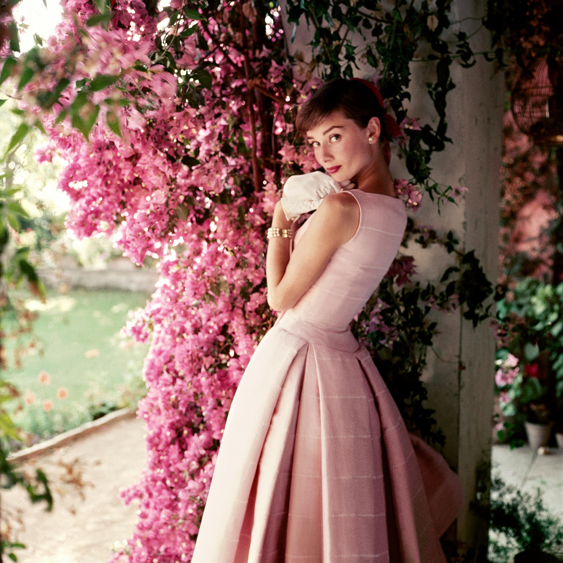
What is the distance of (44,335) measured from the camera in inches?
272

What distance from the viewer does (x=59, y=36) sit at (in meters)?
1.25

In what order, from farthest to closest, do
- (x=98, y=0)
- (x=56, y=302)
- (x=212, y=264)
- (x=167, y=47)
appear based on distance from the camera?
(x=56, y=302)
(x=212, y=264)
(x=167, y=47)
(x=98, y=0)

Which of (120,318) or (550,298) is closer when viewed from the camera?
(550,298)

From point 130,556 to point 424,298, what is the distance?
1396 millimetres

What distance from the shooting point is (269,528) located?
4.29ft

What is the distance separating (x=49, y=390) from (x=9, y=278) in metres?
5.21

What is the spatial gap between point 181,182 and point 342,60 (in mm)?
698

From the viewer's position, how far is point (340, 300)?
1417 millimetres

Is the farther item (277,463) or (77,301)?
(77,301)

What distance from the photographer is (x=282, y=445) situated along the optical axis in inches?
52.4

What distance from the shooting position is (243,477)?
1.34 meters

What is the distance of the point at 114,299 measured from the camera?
7.78m

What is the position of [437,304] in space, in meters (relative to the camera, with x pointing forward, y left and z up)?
(1.86, -0.55, -0.08)

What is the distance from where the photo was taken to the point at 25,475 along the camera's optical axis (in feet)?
2.08

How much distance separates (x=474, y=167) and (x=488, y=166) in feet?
0.47

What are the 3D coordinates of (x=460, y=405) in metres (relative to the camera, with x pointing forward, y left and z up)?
(1.94, -0.66, -0.45)

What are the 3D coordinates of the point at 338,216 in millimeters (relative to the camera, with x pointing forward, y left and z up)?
(1321, -143, 162)

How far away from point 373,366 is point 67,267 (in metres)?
6.80

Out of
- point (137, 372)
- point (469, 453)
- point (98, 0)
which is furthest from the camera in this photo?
point (137, 372)

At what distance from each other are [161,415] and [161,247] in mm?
664

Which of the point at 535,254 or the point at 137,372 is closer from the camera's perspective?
the point at 535,254

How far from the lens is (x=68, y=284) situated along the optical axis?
710cm
